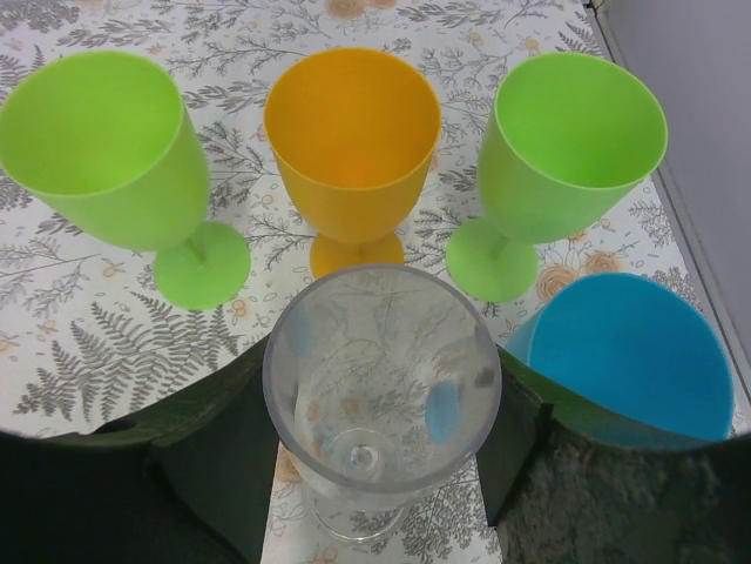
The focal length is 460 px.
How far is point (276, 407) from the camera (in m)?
0.10
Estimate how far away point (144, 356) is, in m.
0.34
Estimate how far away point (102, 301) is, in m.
0.35
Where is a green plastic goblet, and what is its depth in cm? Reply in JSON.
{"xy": [100, 140], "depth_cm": 25.1}
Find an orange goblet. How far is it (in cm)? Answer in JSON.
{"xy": [353, 114], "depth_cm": 25.5}
